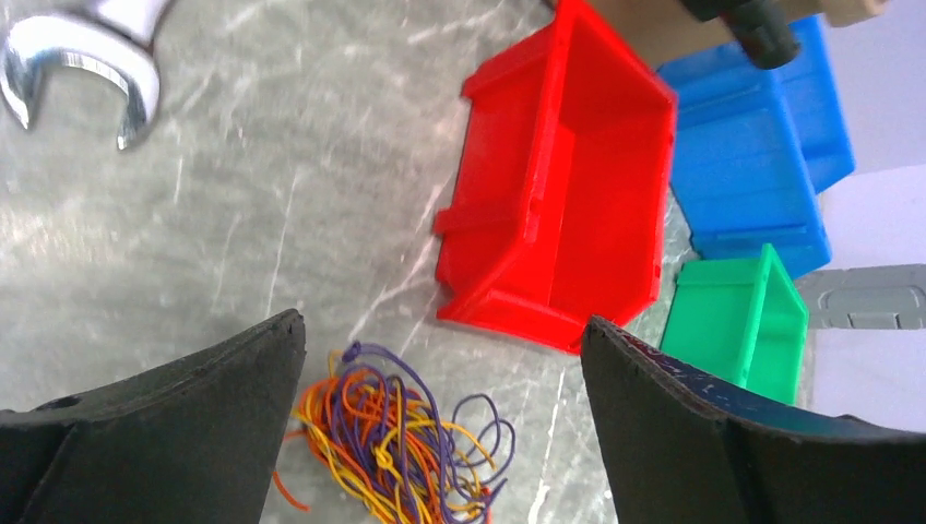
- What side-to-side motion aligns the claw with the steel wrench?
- 134 mm to the left, approximately.
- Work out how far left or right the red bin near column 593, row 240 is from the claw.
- Looks like 94 mm to the right.
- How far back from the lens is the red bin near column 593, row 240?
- About 321 mm from the camera.
